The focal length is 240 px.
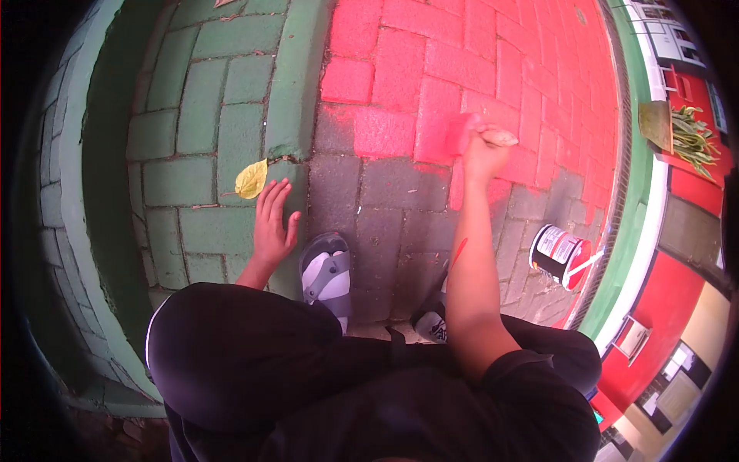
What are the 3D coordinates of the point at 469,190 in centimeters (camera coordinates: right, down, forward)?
(14.8, -6.2, 36.1)

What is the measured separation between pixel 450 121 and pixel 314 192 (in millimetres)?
343

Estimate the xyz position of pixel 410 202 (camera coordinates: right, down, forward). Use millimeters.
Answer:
(71, -59, 524)

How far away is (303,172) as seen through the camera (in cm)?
44.0

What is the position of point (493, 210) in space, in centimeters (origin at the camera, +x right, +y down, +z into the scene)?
(31.2, -5.2, 58.6)

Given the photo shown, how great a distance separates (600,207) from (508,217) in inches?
33.43

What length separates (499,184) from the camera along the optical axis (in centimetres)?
57.0

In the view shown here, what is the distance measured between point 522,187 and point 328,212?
555mm

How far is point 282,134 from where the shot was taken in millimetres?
389

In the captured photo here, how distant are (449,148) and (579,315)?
1732mm

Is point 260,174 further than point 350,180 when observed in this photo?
No

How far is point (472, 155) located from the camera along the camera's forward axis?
0.354 metres

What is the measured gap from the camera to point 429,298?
64.2 centimetres

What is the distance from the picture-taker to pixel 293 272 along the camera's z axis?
0.486m

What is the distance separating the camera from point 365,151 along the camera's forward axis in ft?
1.513

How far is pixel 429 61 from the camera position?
428mm

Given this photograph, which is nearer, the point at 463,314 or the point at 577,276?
the point at 463,314

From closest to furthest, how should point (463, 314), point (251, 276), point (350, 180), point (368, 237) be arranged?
point (463, 314) → point (251, 276) → point (350, 180) → point (368, 237)

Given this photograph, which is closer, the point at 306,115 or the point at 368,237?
the point at 306,115

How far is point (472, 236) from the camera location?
35.2cm

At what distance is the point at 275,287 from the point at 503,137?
53.6 centimetres

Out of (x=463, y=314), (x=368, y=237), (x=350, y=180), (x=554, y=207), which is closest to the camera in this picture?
(x=463, y=314)

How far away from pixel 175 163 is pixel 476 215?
0.585 meters
